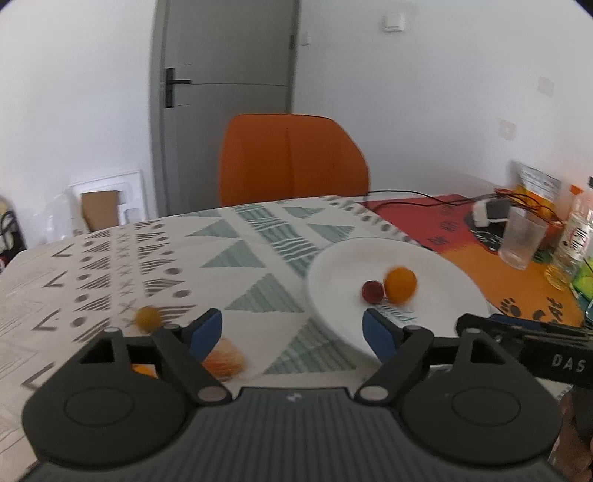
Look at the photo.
**Question:** What's the camera depth reading for the spot at 90,203? No need to be exact. Tell me briefly.
**Answer:** Approximately 1.3 m.

**Question:** Find out if the spot at 417,234 is farther than 0.2 m from the camera
**Answer:** yes

**Question:** From the viewpoint of this shot, is the spot at 235,150 under 1.4 m away?
**Answer:** yes

**Question:** What distance is there between the spot at 235,150 and the spot at 84,112? No need to be exact. Tell me briefly.
**Answer:** The distance is about 1.2 m.

**Question:** Quick one: depth of the spot at 84,112? No need to be exact. Tell me briefly.
**Answer:** Somewhere near 1.0 m.

